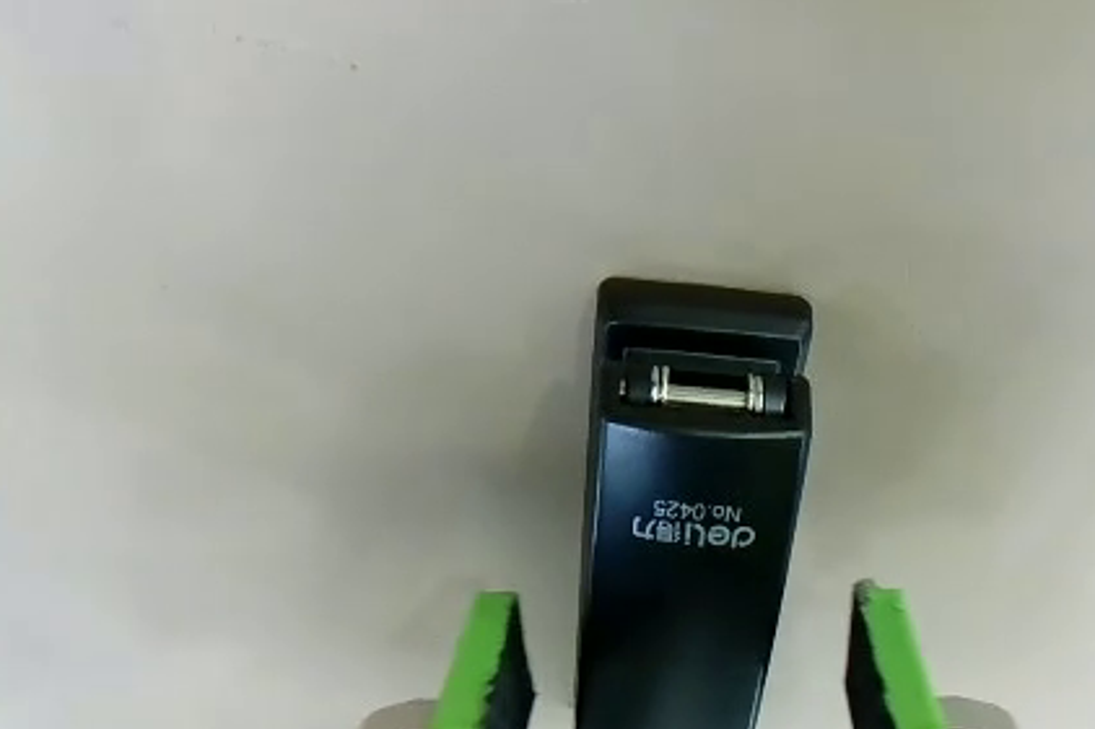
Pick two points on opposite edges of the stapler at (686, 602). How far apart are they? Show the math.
Real size ~ 2.8 cm
Edge pixels: (579, 596), (779, 609)
Size in the image = sqrt((779 - 579)**2 + (609 - 596)**2) = 200 px
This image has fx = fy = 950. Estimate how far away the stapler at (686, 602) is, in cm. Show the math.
Distance = focal length * real size / size in the image = 950 * 2.8 / 200 = 13.3 cm
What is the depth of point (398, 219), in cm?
14.2
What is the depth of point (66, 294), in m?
0.156
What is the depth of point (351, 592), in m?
0.195
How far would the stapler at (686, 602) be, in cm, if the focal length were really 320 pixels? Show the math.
Distance = focal length * real size / size in the image = 320 * 2.8 / 200 = 4.5 cm
